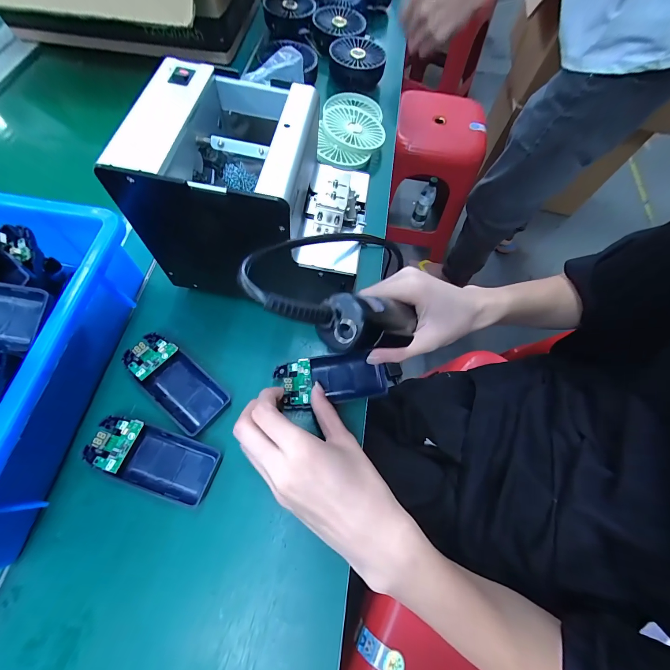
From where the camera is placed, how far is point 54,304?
0.23m

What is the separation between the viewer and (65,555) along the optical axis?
0.23m

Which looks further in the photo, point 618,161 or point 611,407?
point 618,161

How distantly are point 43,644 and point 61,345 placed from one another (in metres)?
0.20

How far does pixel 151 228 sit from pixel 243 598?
292mm

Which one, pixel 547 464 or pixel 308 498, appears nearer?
pixel 308 498

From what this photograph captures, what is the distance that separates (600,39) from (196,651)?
920mm

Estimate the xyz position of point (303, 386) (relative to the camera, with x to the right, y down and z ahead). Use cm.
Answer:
(-2.8, 4.6, 27.3)

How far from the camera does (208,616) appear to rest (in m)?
0.22

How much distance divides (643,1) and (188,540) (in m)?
0.88

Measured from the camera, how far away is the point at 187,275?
0.29 m

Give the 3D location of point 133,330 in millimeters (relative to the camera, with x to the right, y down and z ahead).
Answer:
(-203, -4, 306)

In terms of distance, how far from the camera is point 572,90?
1.793ft

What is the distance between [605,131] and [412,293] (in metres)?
0.64

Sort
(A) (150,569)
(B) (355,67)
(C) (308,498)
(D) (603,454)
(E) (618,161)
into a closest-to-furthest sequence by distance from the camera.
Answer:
1. (C) (308,498)
2. (A) (150,569)
3. (D) (603,454)
4. (B) (355,67)
5. (E) (618,161)

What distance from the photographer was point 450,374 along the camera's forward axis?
456mm

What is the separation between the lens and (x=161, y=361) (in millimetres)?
274

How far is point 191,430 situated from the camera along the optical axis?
0.26 metres

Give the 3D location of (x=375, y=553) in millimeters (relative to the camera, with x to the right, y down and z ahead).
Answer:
(27, 144, 199)

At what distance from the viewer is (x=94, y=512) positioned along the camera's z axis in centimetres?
24.1

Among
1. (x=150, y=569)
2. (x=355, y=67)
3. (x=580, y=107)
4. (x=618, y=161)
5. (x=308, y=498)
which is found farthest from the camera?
(x=618, y=161)

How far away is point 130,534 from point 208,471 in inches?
2.75
